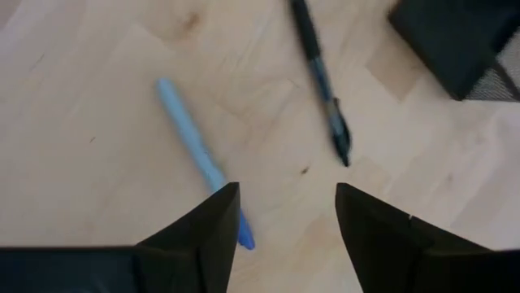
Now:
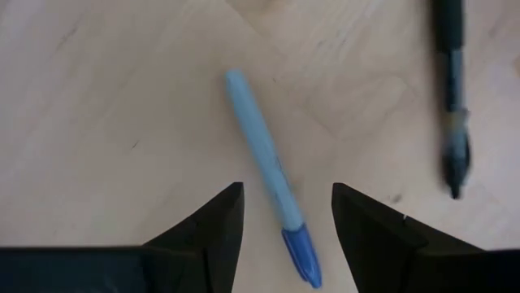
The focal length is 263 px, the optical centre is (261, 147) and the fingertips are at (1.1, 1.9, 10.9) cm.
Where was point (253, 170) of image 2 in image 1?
[184, 154]
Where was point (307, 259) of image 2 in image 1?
[242, 229]
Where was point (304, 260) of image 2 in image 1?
[240, 230]
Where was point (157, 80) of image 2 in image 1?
[104, 90]
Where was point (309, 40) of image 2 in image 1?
[216, 57]
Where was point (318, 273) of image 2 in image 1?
[251, 238]
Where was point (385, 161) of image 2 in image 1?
[289, 141]
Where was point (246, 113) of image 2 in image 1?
[174, 110]
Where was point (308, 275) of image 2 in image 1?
[243, 240]
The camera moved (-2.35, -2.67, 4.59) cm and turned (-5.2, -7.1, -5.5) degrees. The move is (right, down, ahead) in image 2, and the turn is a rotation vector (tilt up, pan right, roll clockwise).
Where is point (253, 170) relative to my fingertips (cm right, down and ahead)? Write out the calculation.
Match in image 1: (184, 154)
Lens distortion: small
Corrected for the turn = (184, 154) rotated by (5.2, 7.1, 5.5) degrees = (219, 125)
Parallax in y = 125 - 170 = -45 px
Pixels from centre = 125 - 147 = -22 px
Depth = (focal length * move down - pixels from centre * move ahead) / parallax = (263 * (-2.67) - (-22) * 4.59) / (-45) = (-702.21 - (-100.98)) / (-45) = -601.23 / (-45) = 13.4 cm
Right of the camera = (x - centre x) * depth / focal length = (253 - 261) * 13.4 / 263 = -0.4 cm
Down from the camera = (y - centre y) * depth / focal length = (170 - 147) * 13.4 / 263 = 1.2 cm
From the fingertips = (right, down, depth) - fingertips = (-0.4, 1.2, 13.4) - (1.1, 1.9, 10.9) = (-1.5, -0.7, 2.5) cm
Between the fingers? no
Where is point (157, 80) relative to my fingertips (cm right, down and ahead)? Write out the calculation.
Match in image 1: (104, 90)
Lens distortion: small
Corrected for the turn = (104, 90) rotated by (5.2, 7.1, 5.5) degrees = (149, 56)
Parallax in y = 56 - 80 = -24 px
Pixels from centre = 56 - 147 = -91 px
Depth = (focal length * move down - pixels from centre * move ahead) / parallax = (263 * (-2.67) - (-91) * 4.59) / (-24) = (-702.21 - (-417.69)) / (-24) = -284.52 / (-24) = 11.9 cm
Right of the camera = (x - centre x) * depth / focal length = (157 - 261) * 11.9 / 263 = -4.7 cm
Down from the camera = (y - centre y) * depth / focal length = (80 - 147) * 11.9 / 263 = -3.0 cm
From the fingertips = (right, down, depth) - fingertips = (-4.7, -3.0, 11.9) - (1.1, 1.9, 10.9) = (-5.8, -4.9, 1.0) cm
Between the fingers? no
